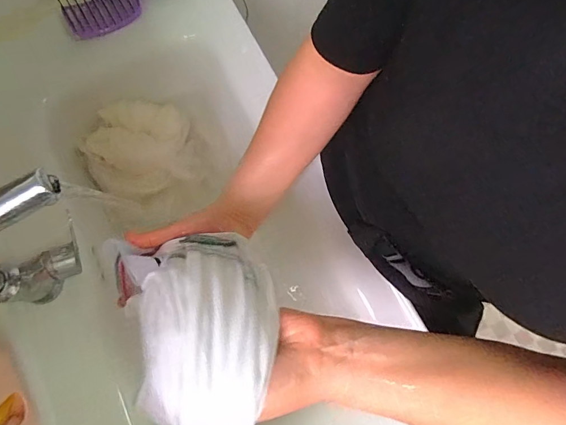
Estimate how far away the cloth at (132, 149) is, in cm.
60.3
